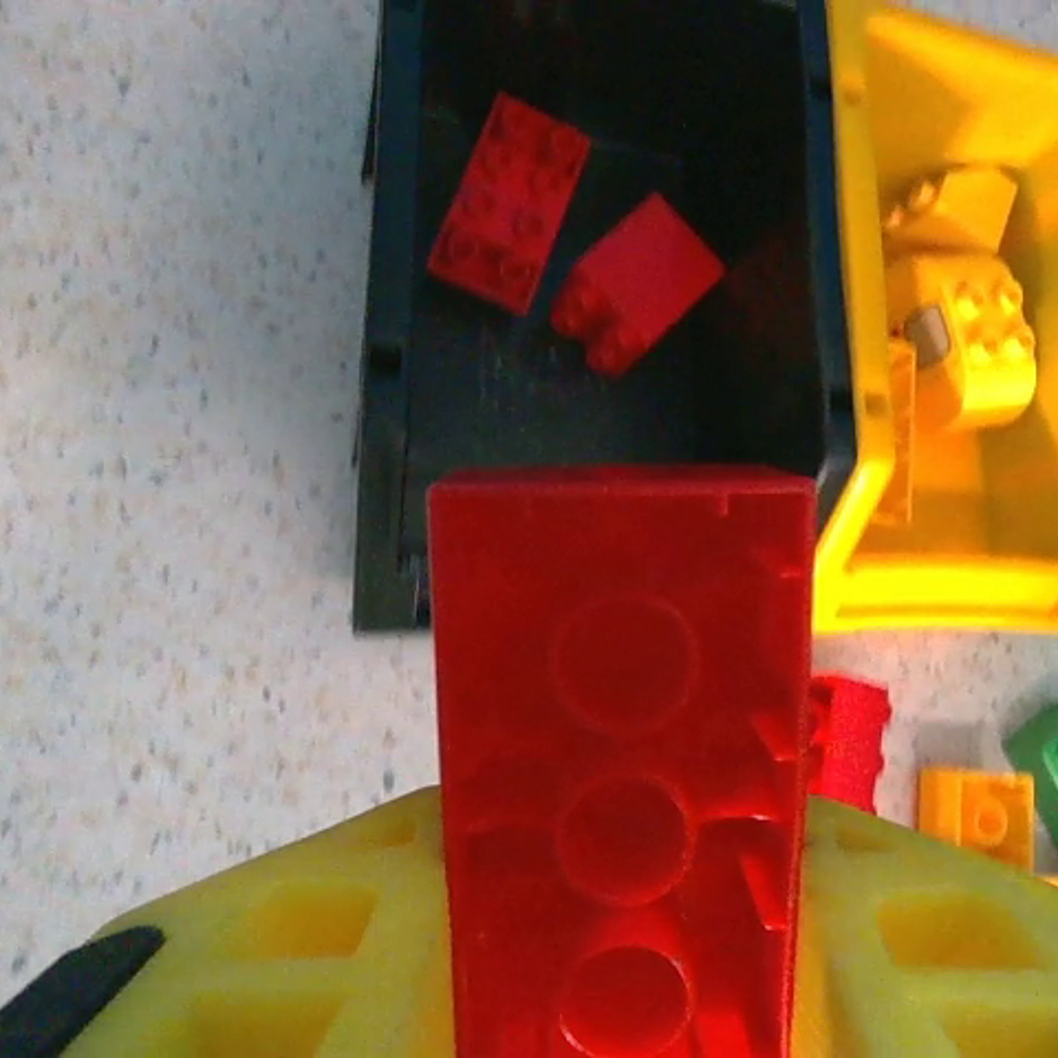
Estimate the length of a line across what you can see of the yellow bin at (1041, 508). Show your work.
Actual size: about 18.2 cm
Edge pixels: (1005, 626), (1018, 44)
Size in pixels = sqrt((1018 - 1005)^2 + (626 - 44)^2) = 582 px
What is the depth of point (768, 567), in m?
0.073
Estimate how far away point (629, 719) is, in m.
0.075
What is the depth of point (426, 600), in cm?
21.9
